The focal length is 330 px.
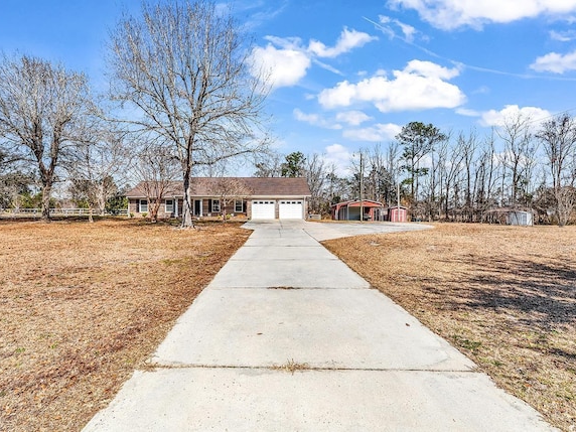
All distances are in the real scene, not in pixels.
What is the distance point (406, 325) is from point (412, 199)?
38643mm

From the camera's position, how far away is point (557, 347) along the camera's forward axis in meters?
3.04

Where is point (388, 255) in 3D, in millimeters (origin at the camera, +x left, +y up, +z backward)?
(-2668, -1052, -8872)

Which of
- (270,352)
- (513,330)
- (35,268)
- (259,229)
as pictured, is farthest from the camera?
(259,229)

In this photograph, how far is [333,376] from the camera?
2.45 meters

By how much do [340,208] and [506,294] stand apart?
2930 centimetres

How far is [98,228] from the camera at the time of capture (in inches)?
712

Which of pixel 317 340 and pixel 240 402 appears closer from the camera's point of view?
pixel 240 402

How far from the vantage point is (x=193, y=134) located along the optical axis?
51.3 ft

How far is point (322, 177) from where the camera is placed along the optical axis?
1878 inches

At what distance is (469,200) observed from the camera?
37.0m

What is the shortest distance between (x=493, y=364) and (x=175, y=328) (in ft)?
9.62

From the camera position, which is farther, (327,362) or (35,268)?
(35,268)

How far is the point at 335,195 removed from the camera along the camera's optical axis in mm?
47298

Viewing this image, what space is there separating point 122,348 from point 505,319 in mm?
4050

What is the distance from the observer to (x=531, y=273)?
647 cm

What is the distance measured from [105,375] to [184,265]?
16.1 ft

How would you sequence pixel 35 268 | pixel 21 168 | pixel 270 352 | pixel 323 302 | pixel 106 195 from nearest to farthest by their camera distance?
1. pixel 270 352
2. pixel 323 302
3. pixel 35 268
4. pixel 21 168
5. pixel 106 195

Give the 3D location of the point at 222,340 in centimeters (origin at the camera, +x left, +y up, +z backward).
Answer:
(63, -119, -309)

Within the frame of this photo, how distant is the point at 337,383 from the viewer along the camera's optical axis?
2.36m

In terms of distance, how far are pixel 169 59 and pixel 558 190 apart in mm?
29336

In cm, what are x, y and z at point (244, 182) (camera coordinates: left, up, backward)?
(434, 326, -3209)

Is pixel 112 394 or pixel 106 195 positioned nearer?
pixel 112 394
